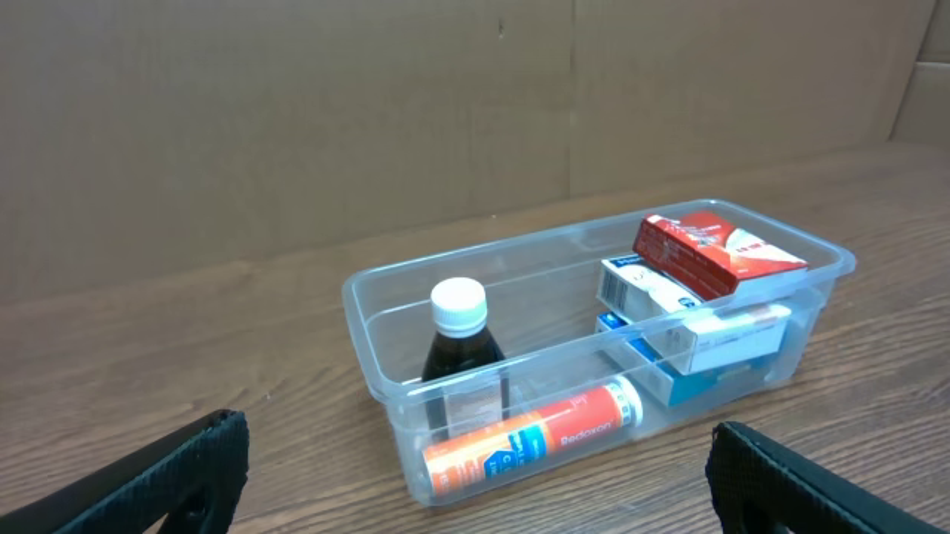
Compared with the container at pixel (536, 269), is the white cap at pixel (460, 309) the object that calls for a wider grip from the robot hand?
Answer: no
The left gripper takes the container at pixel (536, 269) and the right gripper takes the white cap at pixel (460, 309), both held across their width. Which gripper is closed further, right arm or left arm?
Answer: right arm
